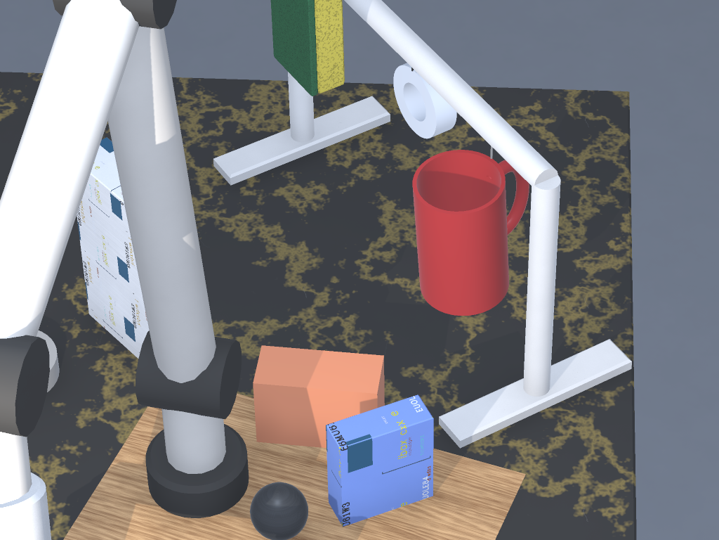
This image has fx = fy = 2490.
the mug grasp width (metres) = 0.07
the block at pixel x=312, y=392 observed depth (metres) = 1.86
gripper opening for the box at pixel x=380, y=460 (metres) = 0.08
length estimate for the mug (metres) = 0.13
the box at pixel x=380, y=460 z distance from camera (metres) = 1.80
